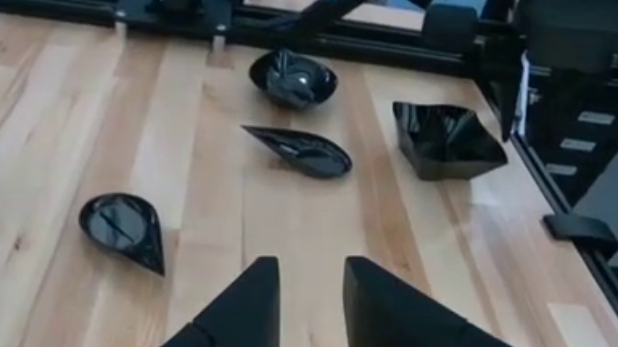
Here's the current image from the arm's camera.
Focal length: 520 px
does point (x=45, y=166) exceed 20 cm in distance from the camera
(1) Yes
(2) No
(1)
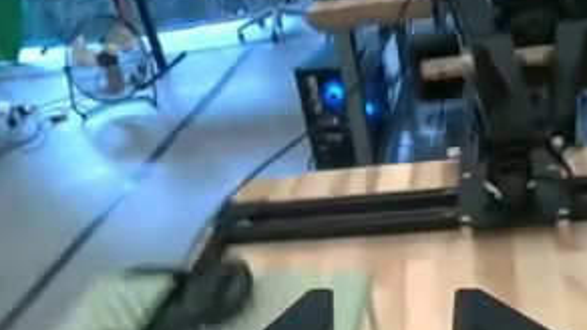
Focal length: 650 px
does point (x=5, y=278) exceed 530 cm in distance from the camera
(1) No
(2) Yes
(1)
